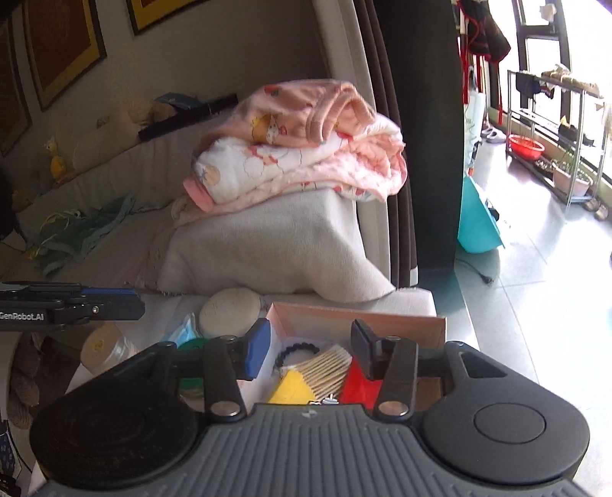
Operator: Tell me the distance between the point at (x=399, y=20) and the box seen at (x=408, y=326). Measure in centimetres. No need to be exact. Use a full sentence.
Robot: The direct distance between the point at (x=399, y=20) and the box seen at (x=408, y=326) works out to 69 centimetres.
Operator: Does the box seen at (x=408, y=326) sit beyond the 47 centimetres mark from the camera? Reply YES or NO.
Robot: NO.
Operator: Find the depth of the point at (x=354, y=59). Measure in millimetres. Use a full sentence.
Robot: Measured from the camera, the point at (x=354, y=59) is 516 millimetres away.
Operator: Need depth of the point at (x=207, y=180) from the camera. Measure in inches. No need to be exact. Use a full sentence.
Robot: The point at (x=207, y=180) sits 13 inches from the camera.
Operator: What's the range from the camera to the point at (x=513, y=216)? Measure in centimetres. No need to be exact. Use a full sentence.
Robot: The range from the camera to the point at (x=513, y=216) is 128 centimetres.
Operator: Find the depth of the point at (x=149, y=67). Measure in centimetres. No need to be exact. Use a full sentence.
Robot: Relative to the camera, the point at (x=149, y=67) sits at a depth of 90 centimetres.
